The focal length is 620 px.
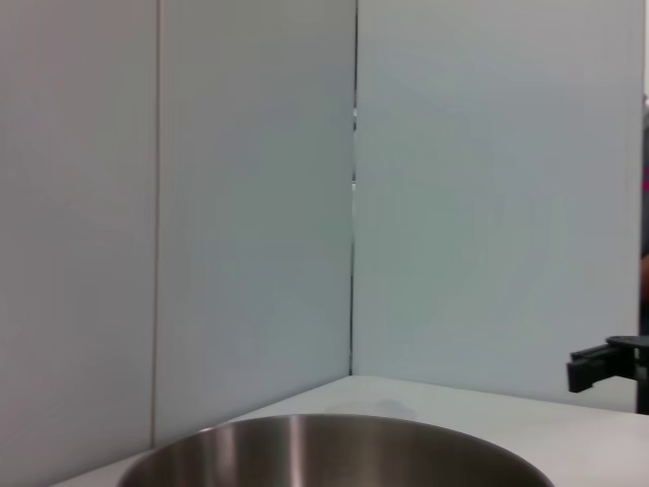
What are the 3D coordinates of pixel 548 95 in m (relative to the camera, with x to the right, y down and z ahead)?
(0.295, -0.193, 0.798)

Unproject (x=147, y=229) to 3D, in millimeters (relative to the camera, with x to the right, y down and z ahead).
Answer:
(-166, -16, 605)

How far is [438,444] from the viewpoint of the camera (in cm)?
39.3

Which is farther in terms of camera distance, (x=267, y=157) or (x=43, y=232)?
(x=267, y=157)

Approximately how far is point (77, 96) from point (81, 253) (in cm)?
13.4

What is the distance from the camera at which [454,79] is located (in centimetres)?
86.6

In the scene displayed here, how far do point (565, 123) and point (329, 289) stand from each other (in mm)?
382

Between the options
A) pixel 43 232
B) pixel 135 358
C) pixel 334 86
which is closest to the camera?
pixel 43 232

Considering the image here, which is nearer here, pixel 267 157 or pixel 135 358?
pixel 135 358

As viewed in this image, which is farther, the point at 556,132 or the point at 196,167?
the point at 556,132

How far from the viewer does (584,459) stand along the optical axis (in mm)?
595

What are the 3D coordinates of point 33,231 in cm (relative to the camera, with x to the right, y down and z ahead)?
(-23.0, -1.2, 50.4)

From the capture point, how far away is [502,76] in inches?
32.67

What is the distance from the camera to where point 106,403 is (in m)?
0.573

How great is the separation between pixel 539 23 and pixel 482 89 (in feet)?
0.346

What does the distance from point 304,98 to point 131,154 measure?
0.313 meters

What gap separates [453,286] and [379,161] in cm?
21.6

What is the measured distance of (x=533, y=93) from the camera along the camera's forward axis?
0.807m

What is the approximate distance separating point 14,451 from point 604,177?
0.696m

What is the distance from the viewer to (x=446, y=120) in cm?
87.1

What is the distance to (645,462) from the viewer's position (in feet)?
1.926

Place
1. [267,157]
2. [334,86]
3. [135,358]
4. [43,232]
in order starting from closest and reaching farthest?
[43,232]
[135,358]
[267,157]
[334,86]

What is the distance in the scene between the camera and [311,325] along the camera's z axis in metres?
0.854
